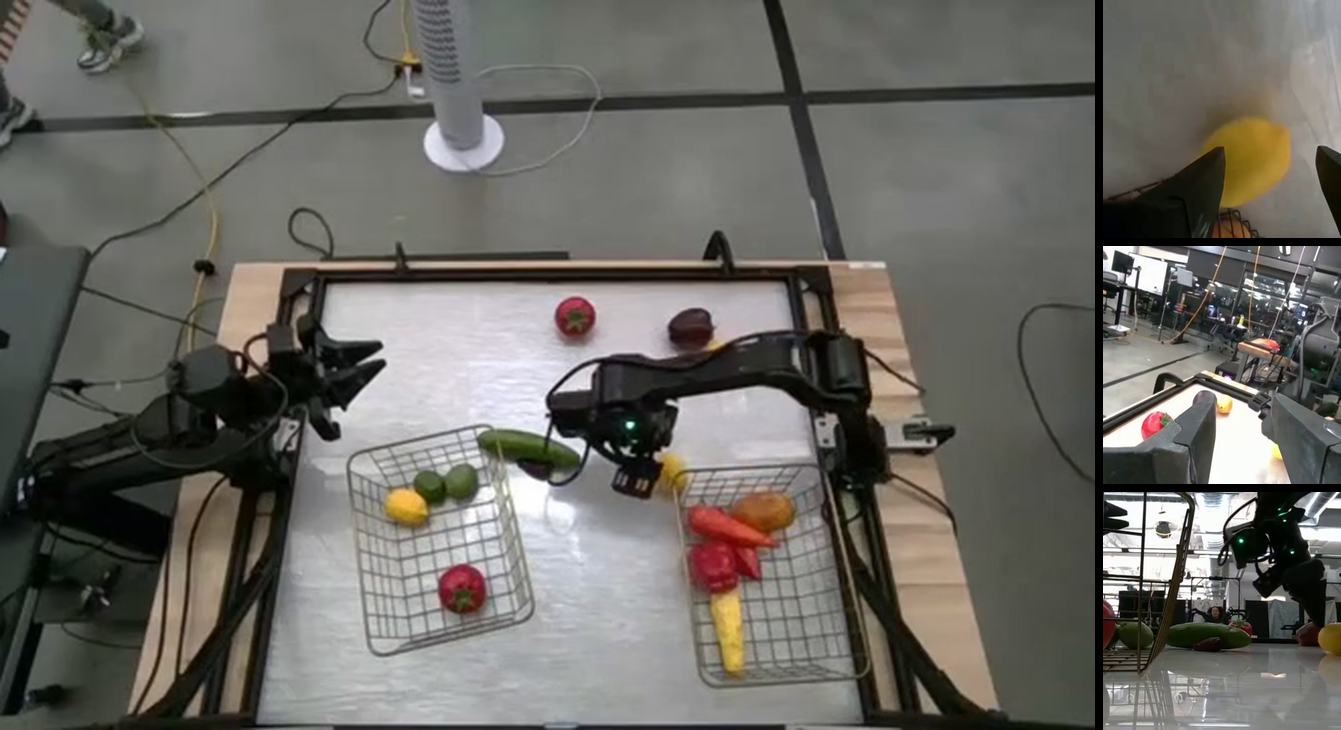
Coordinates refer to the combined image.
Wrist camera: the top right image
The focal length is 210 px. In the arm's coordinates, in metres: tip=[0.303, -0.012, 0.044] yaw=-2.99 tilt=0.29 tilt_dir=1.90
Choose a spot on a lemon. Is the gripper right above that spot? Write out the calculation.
Lemon: at (1250, 159)
Going straight down, the gripper lands at: (1263, 120)
Offset right in the picture ~ -0.009 m
Offset up in the picture ~ -0.015 m
Picture right, in the arm's axes = (cos(yaw), sin(yaw)) = (cos(-2.99), sin(-2.99)) = (-0.989, -0.151)
Picture up, in the arm's axes = (-sin(yaw), cos(yaw)) = (0.151, -0.989)
Move = offset right * picture right + offset up * picture up = -0.009 * (-0.989, -0.151) + (-0.015) * (0.151, -0.989) = (0.007, 0.016) m
Target = tip + move = (0.303, -0.012) + (0.007, 0.016) = (0.310, 0.004) m
Distance to move = sqrt(0.007**2 + 0.016**2) = 0.017 m
Lined up (within 0.02 m)? 0.017 < 0.02, so yes
